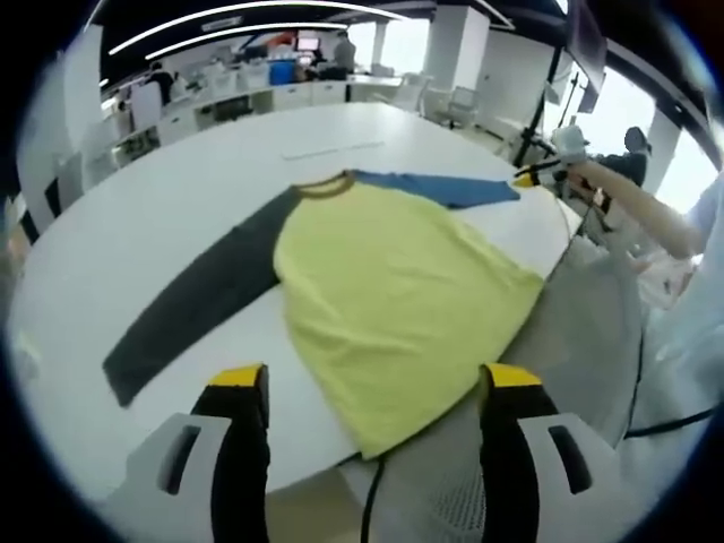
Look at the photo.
From the lens, the blue sleeve at x=441, y=188 is about 50.1 cm away.
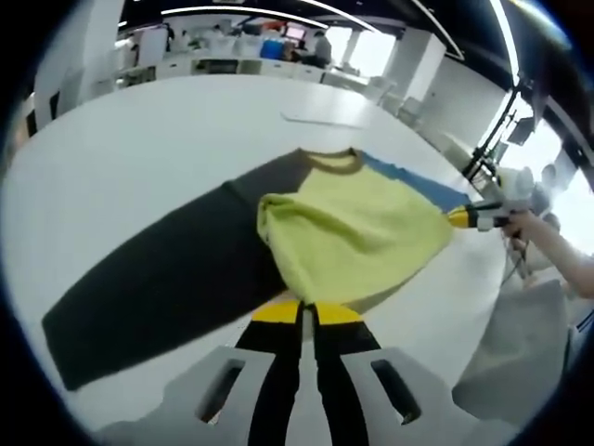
From the lens, the garment at x=353, y=232 is about 20.4 cm away.
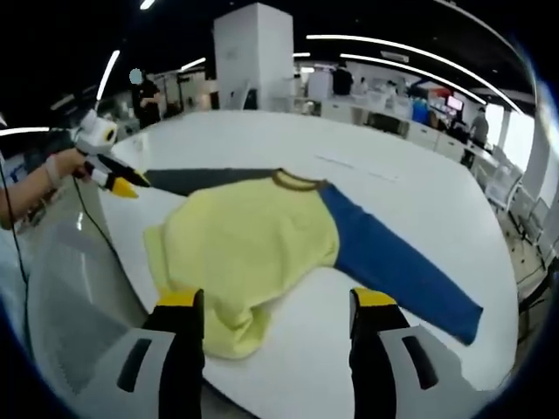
From the lens, the thin pale strip at x=354, y=168 is about 49.7 cm away.
